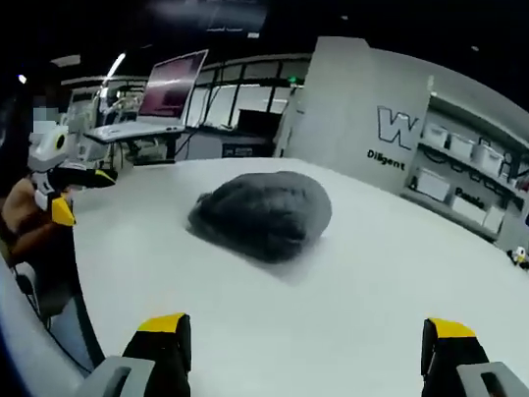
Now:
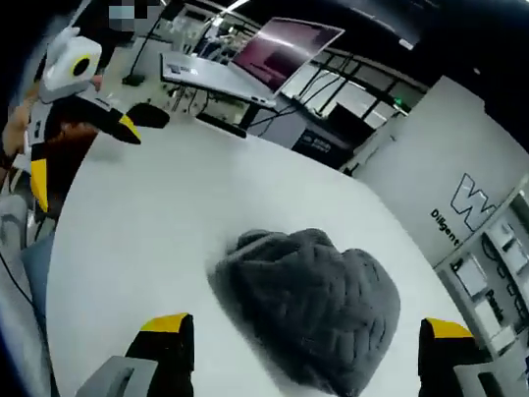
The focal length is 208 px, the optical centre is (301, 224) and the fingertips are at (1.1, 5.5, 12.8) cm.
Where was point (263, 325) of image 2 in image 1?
[229, 227]
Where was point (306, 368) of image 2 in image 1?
[269, 237]
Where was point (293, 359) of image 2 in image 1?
[259, 240]
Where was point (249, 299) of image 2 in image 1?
[214, 217]
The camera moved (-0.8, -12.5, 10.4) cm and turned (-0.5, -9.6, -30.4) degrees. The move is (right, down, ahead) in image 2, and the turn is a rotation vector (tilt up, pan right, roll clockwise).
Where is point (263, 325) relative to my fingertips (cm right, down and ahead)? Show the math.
In image 1: (229, 227)
Lens distortion: too large to triangulate
Estimated depth ≈ 16.7 cm
Right of the camera ≈ -3.4 cm
Down from the camera ≈ 9.0 cm
From the fingertips = (right, down, depth) − fingertips = (-3.4, 9.0, 16.7) − (1.1, 5.5, 12.8) = (-4.5, 3.5, 3.9) cm
Between the fingers? no
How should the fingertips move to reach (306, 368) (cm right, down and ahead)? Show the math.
In image 1: (269, 237)
Lens distortion: too large to triangulate
Estimated depth ≈ 15.0 cm
Right of the camera ≈ 0.5 cm
Down from the camera ≈ 12.5 cm
From the fingertips = (right, down, depth) − fingertips = (0.5, 12.5, 15.0) − (1.1, 5.5, 12.8) = (-0.6, 7.0, 2.2) cm
Between the fingers? no
